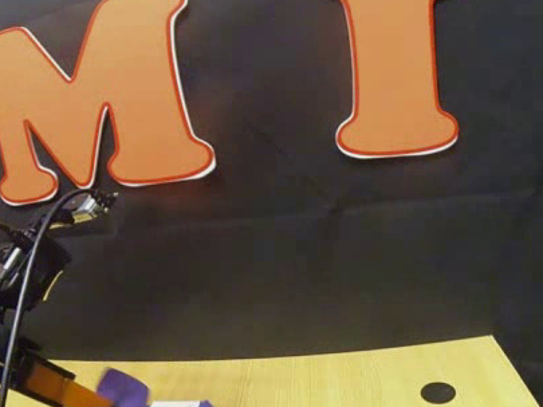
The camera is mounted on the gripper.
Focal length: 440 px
Looking at the point at (351, 6) and the point at (284, 228), what sits nearer the lens is the point at (351, 6).
Looking through the camera, the point at (531, 351) is about 0.647 m away.
Depth-wise, the point at (495, 299) exceeds the point at (208, 31) by 0.134 m.
